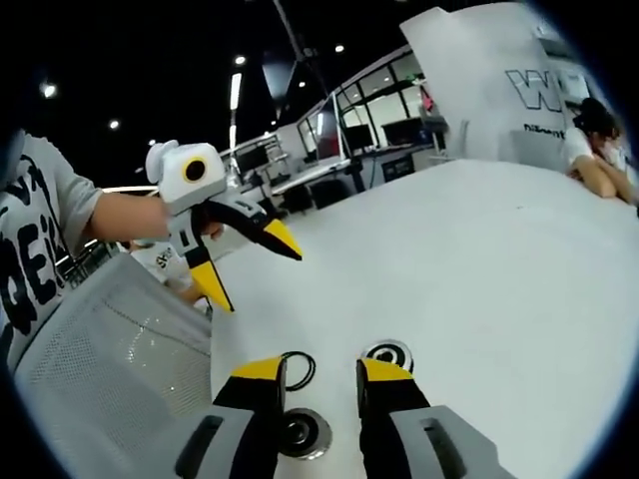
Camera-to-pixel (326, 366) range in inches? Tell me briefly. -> About 6.7 in from the camera.
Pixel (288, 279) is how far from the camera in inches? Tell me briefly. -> 12.6 in or so.
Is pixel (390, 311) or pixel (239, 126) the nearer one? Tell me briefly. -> Closer: pixel (390, 311)
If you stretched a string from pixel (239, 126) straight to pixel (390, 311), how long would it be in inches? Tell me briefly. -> It comes to 175.7 in.
